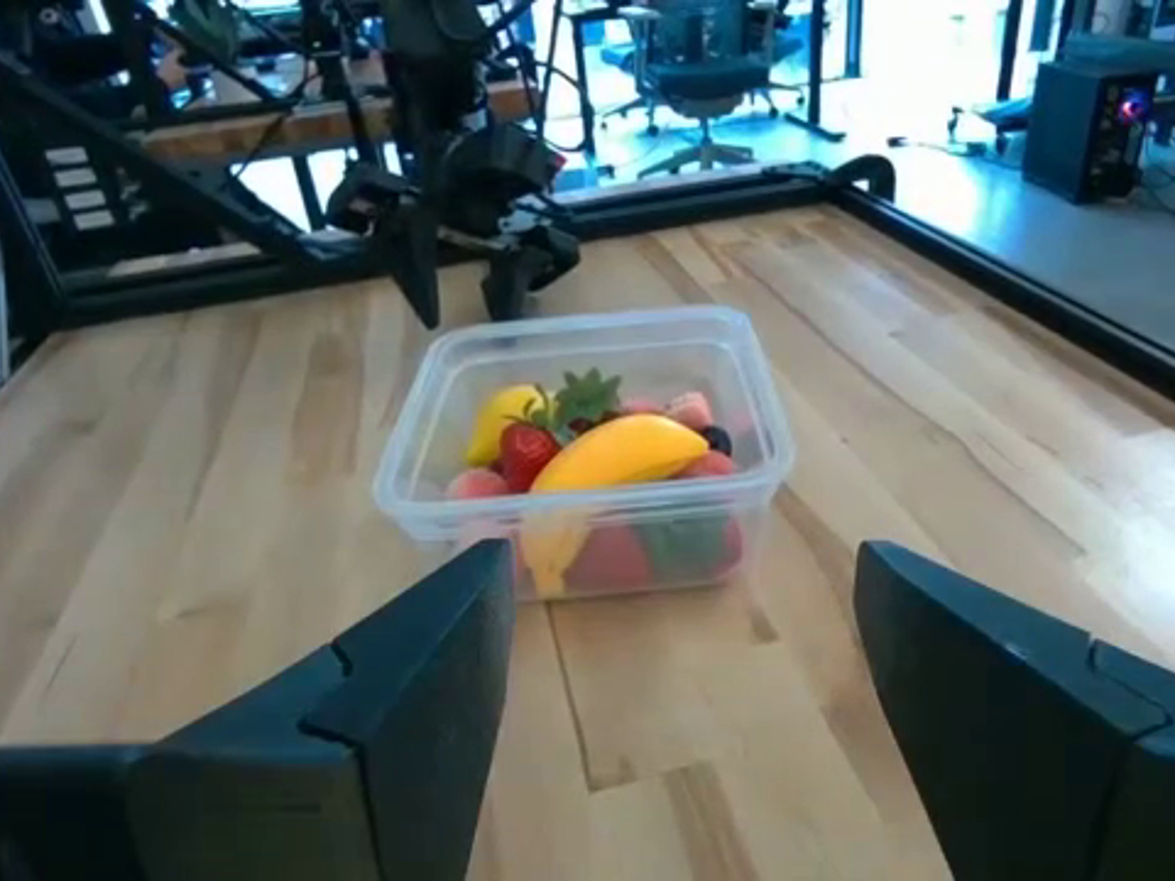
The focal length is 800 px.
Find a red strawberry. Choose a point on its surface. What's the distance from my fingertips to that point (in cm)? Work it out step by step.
Where the fingertips would meet: pixel (708, 578), depth ≈ 10.9 cm
Red strawberry: pixel (610, 566), depth ≈ 32.7 cm
Forward = object depth - fingertip depth = 32.7 - 10.9 = 21.8 cm
Right of the fingertips ≈ -1.9 cm
Down from the fingertips ≈ 3.2 cm
Total distance = √(forward² + right² + down²) = √(21.8² + (-1.9)² + 3.2²) = 22.1 cm
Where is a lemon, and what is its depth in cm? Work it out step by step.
Position in the image: (517, 400)
Edges: (466, 456), (531, 387)
Apparent span = √((531 - 466)² + (456 - 387)²) = 95 px
Real span ≈ 4.9 cm
Depth = focal length · real span / apparent span = 800 · 4.9 / 95 = 41.3 cm
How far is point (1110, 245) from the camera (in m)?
2.612
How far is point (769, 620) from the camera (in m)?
0.325
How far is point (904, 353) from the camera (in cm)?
51.4
